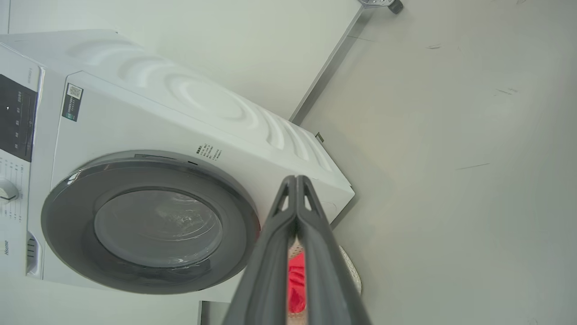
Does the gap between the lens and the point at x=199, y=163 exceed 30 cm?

Yes.

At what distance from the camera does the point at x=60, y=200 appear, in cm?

38.8 cm.

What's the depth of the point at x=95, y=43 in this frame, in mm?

480 mm.

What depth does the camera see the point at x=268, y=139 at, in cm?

60.4 cm.

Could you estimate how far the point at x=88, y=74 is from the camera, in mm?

361 mm.

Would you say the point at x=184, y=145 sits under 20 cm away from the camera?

No.

